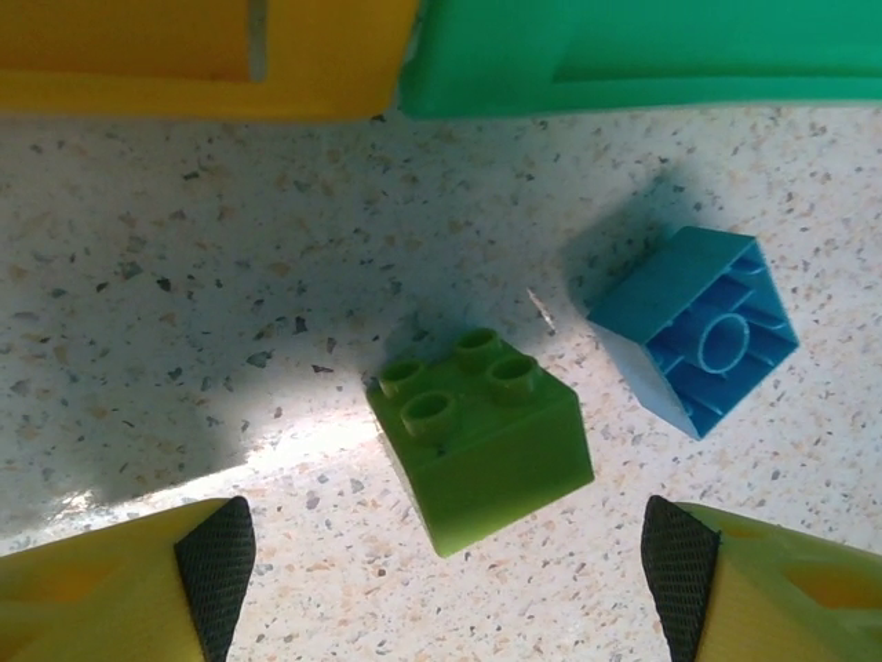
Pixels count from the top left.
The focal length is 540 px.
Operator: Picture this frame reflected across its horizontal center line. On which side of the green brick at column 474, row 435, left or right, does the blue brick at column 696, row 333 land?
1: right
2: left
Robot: 1
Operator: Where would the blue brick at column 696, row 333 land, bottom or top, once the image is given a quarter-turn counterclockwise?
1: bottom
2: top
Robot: 2
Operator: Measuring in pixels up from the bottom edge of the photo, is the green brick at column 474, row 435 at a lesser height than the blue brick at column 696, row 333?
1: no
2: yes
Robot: 2
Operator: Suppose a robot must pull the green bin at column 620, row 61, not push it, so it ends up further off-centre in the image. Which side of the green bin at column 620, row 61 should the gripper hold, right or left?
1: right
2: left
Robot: 1
